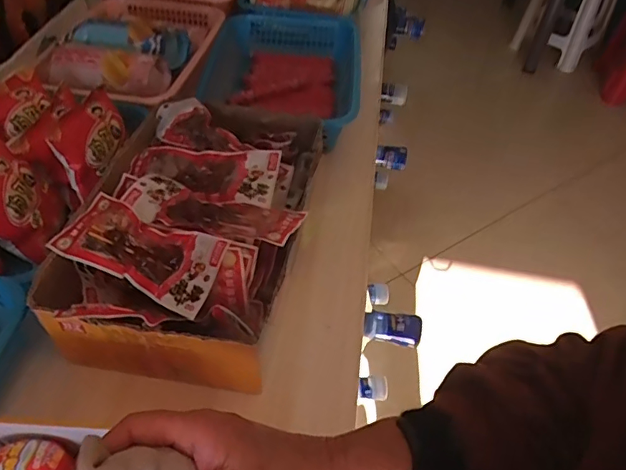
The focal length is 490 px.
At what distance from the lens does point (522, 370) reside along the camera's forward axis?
333 millimetres

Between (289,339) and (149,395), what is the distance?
6.49 inches

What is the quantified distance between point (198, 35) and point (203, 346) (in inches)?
26.26

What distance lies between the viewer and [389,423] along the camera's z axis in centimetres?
32.4

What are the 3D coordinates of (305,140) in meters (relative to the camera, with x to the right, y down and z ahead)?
(-0.011, -0.133, 0.699)

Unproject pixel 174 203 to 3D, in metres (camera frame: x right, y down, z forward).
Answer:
(-0.161, -0.036, 0.573)

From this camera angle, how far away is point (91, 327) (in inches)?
18.80

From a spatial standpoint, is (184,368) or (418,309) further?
(418,309)

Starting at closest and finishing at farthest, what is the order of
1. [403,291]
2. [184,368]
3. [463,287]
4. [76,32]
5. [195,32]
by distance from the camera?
[184,368] → [76,32] → [195,32] → [403,291] → [463,287]

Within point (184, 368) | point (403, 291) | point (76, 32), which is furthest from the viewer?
point (403, 291)

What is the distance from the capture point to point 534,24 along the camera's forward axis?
1.64m

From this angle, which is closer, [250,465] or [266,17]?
[250,465]

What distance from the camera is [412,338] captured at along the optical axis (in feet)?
2.80

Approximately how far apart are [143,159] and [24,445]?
0.35 meters

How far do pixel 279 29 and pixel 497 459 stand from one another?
2.780 feet

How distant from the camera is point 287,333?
0.57m

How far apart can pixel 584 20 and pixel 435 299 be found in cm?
109.9

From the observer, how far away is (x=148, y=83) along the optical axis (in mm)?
733

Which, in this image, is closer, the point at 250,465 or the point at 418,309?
the point at 250,465

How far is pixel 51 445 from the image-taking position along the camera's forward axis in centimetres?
40.9

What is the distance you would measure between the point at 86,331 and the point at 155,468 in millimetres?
247

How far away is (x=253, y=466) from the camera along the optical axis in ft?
0.92

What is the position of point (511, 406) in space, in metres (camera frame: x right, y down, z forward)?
(0.126, 0.109, 0.314)
